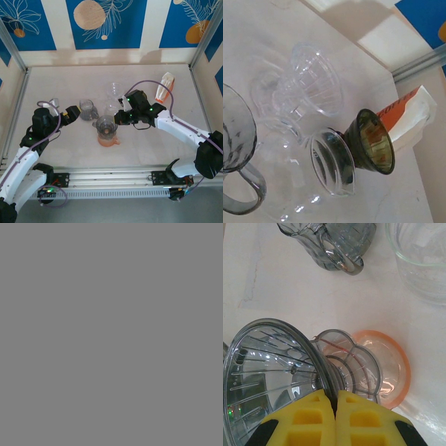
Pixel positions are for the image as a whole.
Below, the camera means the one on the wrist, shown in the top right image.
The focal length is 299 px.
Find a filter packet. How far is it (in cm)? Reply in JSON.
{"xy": [413, 110], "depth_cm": 57.1}
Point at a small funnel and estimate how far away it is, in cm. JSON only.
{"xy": [371, 140], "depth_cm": 48.9}
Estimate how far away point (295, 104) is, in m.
0.45
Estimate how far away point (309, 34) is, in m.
0.59
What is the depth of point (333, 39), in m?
0.66
